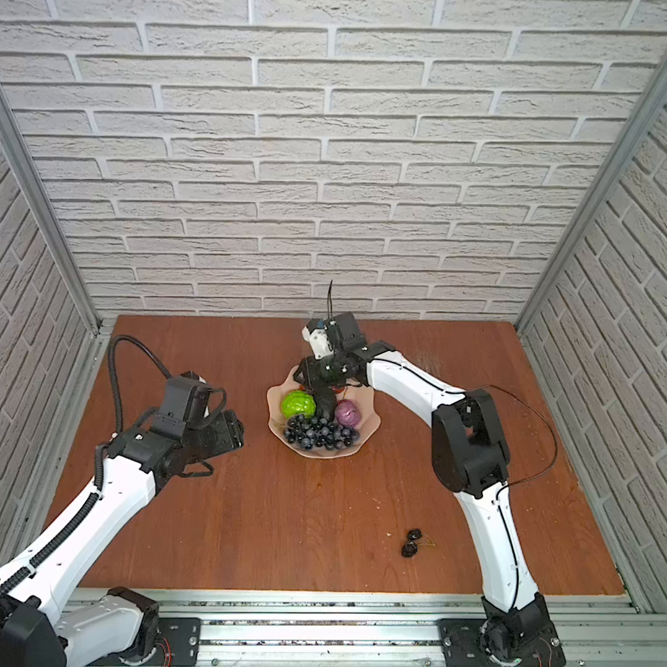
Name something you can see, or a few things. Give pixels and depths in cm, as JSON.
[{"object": "dark grape bunch", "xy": [309, 432], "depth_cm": 91.7}, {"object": "dark cherry pair", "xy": [413, 535], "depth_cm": 85.7}]
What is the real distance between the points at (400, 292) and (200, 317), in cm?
55.7
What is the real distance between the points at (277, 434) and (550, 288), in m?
0.803
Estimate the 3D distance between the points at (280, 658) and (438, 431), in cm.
46.8
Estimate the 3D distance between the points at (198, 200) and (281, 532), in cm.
73.5
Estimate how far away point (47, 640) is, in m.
0.404
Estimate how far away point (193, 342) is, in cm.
120.6
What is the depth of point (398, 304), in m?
1.246
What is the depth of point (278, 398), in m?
1.025
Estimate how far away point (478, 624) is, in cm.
77.2
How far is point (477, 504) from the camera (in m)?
0.631
